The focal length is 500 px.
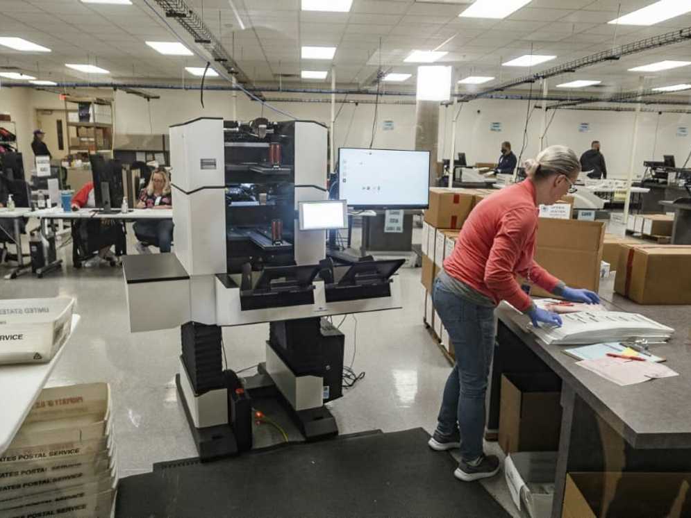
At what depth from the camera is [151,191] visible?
5500mm

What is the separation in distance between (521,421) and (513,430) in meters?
0.08

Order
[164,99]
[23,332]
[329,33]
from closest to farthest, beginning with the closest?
[23,332] → [329,33] → [164,99]

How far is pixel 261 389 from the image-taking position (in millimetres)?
2787

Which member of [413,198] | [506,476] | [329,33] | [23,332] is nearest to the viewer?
[23,332]

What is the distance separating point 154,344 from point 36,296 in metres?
1.73

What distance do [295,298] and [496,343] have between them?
37.6 inches

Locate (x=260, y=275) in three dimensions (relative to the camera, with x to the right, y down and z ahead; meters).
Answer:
(-0.35, 0.07, 2.05)

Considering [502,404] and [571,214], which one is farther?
[571,214]

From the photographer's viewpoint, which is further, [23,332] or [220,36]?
[220,36]

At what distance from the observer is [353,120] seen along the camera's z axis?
1204cm

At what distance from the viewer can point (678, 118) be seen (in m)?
12.8

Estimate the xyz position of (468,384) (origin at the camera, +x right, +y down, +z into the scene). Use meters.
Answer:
(0.50, 0.51, 2.02)

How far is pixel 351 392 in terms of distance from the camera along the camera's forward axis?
2.87 m

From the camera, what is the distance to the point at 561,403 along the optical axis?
1630 mm

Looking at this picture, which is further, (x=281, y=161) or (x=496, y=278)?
(x=281, y=161)

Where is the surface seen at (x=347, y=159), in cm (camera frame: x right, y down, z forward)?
(1, -62, 306)

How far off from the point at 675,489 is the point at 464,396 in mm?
753

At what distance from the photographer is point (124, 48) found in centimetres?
795

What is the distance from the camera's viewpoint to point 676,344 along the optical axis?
1.71 meters

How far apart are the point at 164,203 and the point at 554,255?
446cm

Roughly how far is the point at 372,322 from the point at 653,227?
5.58 meters

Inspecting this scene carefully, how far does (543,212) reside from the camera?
2.54 meters
